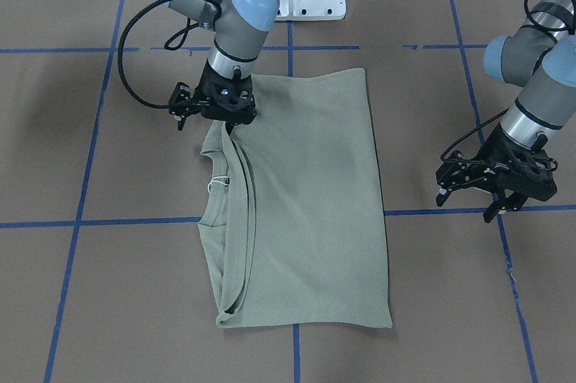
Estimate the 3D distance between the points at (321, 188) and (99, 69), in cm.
55.8
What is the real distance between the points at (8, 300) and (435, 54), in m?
0.973
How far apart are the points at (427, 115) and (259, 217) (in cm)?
41.6
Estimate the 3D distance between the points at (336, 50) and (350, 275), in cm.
51.1
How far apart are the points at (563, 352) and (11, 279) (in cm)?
96.7
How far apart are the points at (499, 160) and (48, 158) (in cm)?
82.9
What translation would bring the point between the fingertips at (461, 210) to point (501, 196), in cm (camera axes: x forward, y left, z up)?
-5.0, -4.9, 2.9
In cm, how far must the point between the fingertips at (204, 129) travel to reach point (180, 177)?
10.4
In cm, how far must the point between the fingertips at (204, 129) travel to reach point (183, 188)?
12.0
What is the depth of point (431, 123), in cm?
93.2
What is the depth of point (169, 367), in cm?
71.7
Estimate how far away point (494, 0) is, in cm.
108.3
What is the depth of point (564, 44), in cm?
56.7
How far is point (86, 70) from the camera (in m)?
0.952
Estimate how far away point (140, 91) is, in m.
0.930
